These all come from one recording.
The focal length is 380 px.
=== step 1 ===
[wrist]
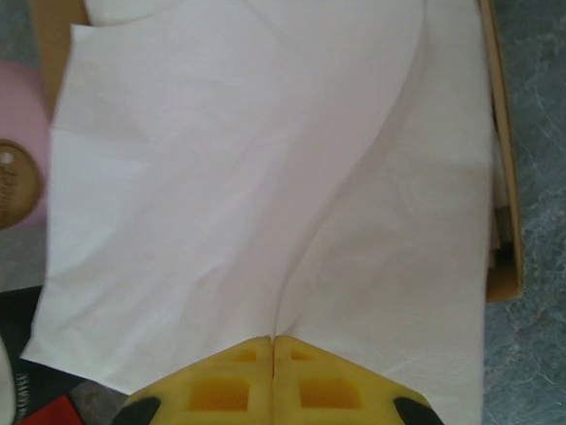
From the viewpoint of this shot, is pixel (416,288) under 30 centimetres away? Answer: Yep.
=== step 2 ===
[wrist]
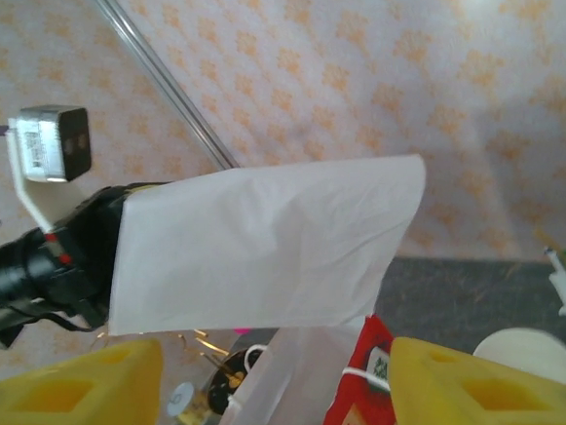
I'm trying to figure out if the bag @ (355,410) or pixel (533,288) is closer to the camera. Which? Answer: The bag @ (355,410).
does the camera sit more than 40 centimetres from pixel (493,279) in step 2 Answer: Yep.
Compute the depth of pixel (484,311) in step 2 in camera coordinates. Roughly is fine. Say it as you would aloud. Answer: Sixty-two centimetres.
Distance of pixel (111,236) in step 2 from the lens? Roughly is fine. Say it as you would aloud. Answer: Twenty-four centimetres.
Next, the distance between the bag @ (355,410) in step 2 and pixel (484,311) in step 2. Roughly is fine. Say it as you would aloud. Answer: Thirty-eight centimetres.
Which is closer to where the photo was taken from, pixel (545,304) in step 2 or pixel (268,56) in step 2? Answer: Pixel (545,304) in step 2.
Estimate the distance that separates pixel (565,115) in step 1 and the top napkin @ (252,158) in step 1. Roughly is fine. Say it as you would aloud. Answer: Thirteen centimetres.
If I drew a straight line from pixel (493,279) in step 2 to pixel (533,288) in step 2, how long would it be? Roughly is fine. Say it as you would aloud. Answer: Six centimetres.
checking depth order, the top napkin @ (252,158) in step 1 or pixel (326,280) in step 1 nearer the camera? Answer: Pixel (326,280) in step 1.
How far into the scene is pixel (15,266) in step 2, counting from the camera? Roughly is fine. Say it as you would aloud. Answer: Twenty-four centimetres.
